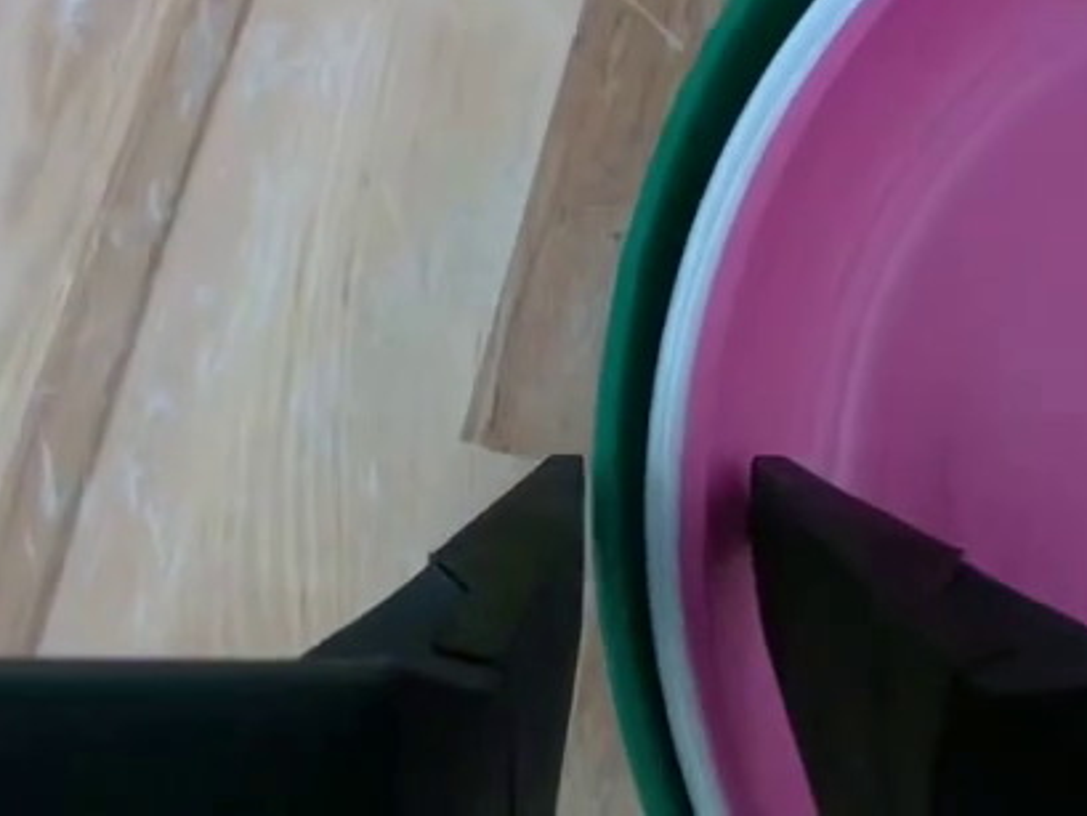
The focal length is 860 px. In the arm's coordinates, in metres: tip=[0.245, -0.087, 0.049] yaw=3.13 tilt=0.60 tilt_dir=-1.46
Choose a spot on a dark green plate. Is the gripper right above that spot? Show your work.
Dark green plate: at (737, 54)
Where the gripper would land: (661, 496)
Error right in the picture ≈ 0.010 m
Error up in the picture ≈ 0.056 m
Picture right, in the arm's axes = (cos(yaw), sin(yaw)) = (cos(3.13), sin(3.13)) = (-1.000, 0.012)
Picture up, in the arm's axes = (-sin(yaw), cos(yaw)) = (-0.012, -1.000)
Move = error right × picture right + error up × picture up = 0.010 × (-1.000, 0.012) + 0.056 × (-0.012, -1.000) = (-0.011, -0.056) m
Target = tip + move = (0.245, -0.087) + (-0.011, -0.056) = (0.234, -0.143) m
Distance to move = √((-0.011)² + (-0.056)²) = 0.057 m
Lined up (within 0.02 m)? 0.057 ≥ 0.02, so no
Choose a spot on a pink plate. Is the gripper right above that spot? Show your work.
Pink plate: at (1067, 312)
Where the gripper would land: (661, 496)
Error right in the picture ≈ 0.059 m
Error up in the picture ≈ 0.027 m
Picture right, in the arm's axes = (cos(yaw), sin(yaw)) = (cos(3.13), sin(3.13)) = (-1.000, 0.012)
Picture up, in the arm's axes = (-sin(yaw), cos(yaw)) = (-0.012, -1.000)
Move = error right × picture right + error up × picture up = 0.059 × (-1.000, 0.012) + 0.027 × (-0.012, -1.000) = (-0.059, -0.026) m
Target = tip + move = (0.245, -0.087) + (-0.059, -0.026) = (0.186, -0.113) m
Distance to move = √((-0.059)² + (-0.026)²) = 0.064 m
Lined up (within 0.02 m)? 0.064 ≥ 0.02, so no
